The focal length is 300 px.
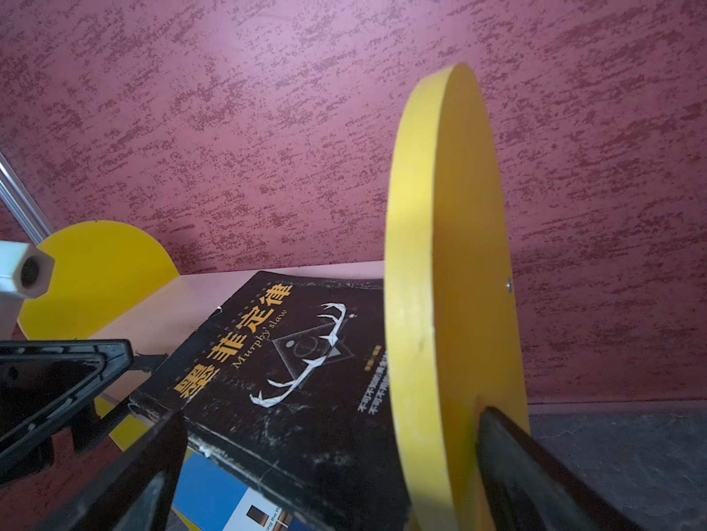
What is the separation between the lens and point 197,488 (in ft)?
1.477

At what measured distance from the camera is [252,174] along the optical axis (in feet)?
1.530

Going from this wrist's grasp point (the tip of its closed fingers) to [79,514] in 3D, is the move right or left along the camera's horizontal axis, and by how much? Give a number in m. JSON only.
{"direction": "left", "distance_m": 0.043}

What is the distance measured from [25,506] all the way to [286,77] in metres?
0.875

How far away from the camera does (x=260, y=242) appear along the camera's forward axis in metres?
0.524

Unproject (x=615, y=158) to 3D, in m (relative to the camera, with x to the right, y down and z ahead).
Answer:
(0.319, -0.123, 0.394)

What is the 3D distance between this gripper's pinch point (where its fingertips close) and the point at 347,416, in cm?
6.3

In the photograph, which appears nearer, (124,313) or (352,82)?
(352,82)

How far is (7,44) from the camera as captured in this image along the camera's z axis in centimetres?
43.9

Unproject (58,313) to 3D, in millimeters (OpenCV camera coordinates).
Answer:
(-396, 60, 367)

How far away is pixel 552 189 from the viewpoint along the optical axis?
1.375ft

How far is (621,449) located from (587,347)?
0.137 meters

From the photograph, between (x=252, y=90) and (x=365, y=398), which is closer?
(x=365, y=398)

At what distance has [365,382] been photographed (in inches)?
6.51

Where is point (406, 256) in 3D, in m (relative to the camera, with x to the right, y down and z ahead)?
(0.012, -0.002, 0.073)

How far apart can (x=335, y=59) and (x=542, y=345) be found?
0.525 metres

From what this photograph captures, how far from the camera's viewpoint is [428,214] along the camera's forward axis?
0.239 ft

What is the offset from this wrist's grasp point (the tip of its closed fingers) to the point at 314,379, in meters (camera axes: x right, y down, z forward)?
(-0.014, 0.014, 0.080)

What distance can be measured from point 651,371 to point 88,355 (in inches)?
28.62

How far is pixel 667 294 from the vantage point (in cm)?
46.3

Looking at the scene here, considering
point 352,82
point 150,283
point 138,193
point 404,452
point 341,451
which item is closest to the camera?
point 404,452

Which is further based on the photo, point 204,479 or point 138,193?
point 138,193

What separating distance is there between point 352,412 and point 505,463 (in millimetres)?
84

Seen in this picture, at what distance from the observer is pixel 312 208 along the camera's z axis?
477mm

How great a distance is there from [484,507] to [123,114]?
63.2 cm

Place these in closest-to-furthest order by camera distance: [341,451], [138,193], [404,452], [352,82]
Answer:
[404,452] < [341,451] < [352,82] < [138,193]

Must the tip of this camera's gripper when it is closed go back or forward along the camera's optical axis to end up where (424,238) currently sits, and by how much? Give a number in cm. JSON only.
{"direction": "back", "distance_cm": 2.3}
